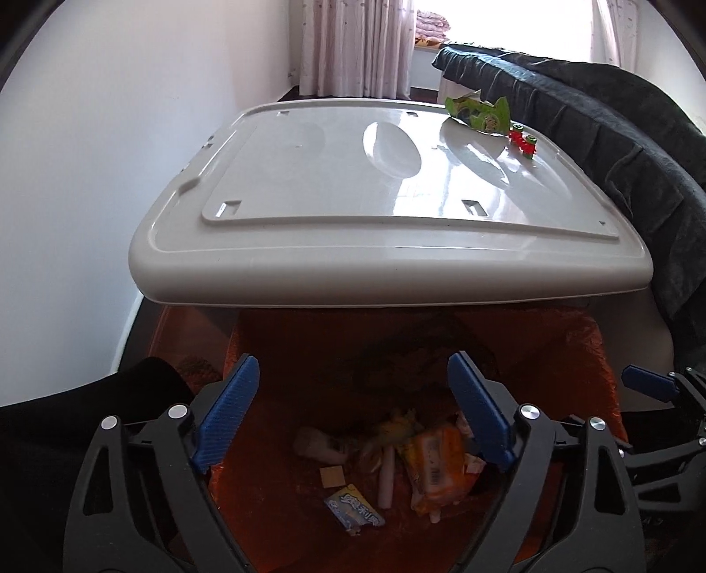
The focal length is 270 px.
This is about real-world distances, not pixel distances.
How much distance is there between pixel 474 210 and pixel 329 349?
187mm

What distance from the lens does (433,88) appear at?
1664 mm

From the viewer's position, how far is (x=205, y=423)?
0.064 metres

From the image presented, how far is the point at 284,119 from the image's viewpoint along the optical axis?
0.371 m

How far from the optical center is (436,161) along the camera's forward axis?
11.34 inches

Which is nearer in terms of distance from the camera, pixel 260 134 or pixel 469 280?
pixel 469 280

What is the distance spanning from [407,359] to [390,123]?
1.117 ft

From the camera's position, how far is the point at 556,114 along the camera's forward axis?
0.378m

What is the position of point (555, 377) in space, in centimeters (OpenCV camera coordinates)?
(22.9, 10.4, 23.5)

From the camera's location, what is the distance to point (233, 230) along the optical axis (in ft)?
0.668

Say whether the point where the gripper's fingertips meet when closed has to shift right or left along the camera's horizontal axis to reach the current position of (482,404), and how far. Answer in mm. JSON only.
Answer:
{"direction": "right", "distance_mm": 43}

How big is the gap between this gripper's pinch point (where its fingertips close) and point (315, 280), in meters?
0.062

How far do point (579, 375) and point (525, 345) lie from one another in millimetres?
76

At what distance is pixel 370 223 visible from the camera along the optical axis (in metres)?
0.211

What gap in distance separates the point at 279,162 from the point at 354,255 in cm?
17.4

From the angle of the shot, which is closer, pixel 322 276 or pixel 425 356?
pixel 322 276

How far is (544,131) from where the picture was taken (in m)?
0.434

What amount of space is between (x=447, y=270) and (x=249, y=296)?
13.4 centimetres

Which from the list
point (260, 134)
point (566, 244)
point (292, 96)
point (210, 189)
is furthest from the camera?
point (292, 96)

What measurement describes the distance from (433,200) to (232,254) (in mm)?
177

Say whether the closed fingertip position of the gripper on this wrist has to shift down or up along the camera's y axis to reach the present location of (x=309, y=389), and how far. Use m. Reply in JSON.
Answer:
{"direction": "down", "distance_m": 0.087}

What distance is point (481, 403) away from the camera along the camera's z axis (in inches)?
3.07

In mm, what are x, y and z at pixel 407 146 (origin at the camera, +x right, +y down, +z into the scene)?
(67, -179, 310)

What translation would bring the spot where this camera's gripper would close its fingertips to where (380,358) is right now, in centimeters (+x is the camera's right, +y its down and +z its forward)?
(2.5, 3.6, 13.1)

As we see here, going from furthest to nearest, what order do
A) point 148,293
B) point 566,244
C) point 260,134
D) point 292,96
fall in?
point 292,96
point 260,134
point 566,244
point 148,293

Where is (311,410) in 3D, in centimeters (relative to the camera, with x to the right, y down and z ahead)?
(-5.9, 16.8, 33.9)

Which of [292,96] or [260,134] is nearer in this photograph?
[260,134]
